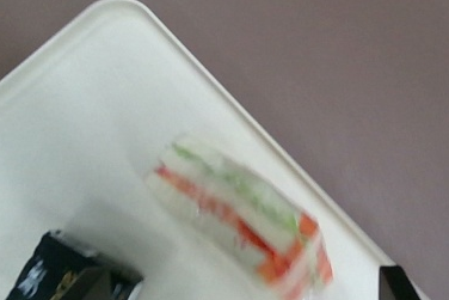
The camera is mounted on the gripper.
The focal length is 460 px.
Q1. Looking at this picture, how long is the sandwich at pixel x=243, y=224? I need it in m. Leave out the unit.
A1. 0.146

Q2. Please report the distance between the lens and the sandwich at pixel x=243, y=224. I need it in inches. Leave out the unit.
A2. 10.1

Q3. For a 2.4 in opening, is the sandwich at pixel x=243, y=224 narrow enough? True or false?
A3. true

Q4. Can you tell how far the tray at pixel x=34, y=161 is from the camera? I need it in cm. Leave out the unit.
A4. 34.6

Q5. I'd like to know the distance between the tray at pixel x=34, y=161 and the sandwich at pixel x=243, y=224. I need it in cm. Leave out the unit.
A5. 18.9

